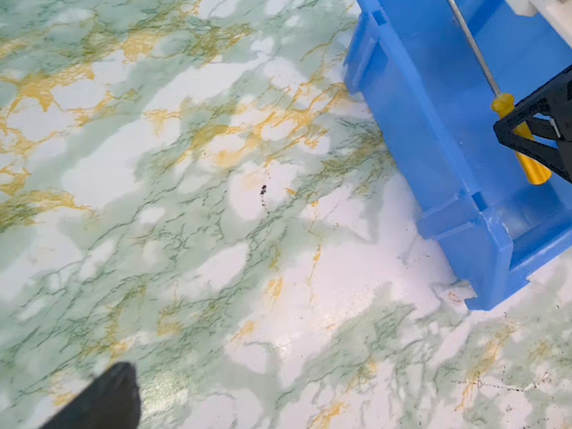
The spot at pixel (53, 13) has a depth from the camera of 39 cm.
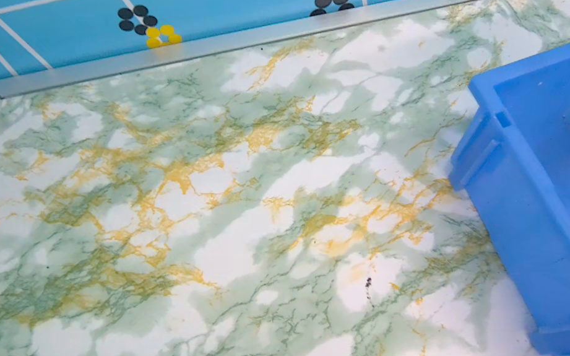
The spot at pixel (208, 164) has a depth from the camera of 39 cm.
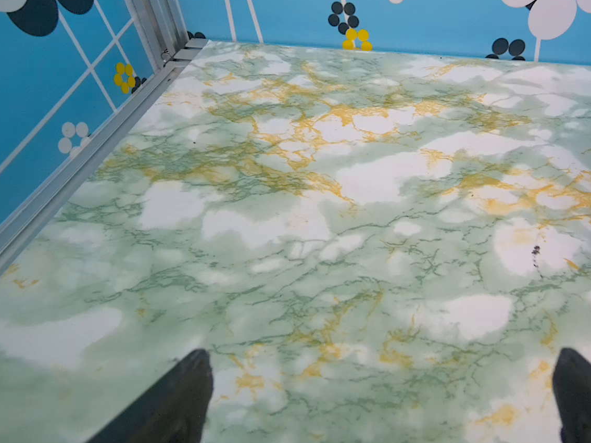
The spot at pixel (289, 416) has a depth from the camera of 18 cm.
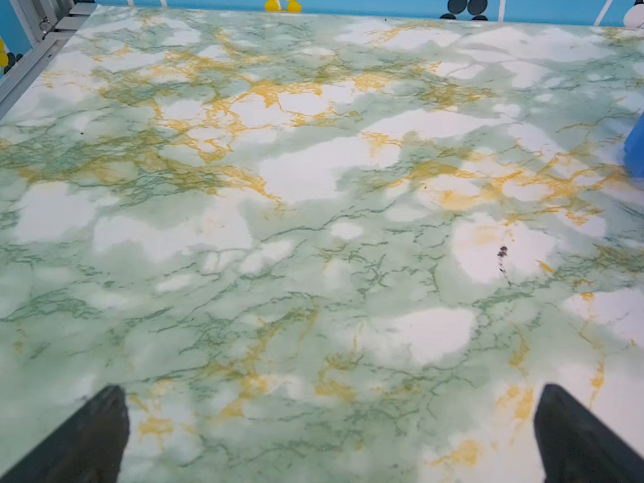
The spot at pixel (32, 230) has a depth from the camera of 23 cm.
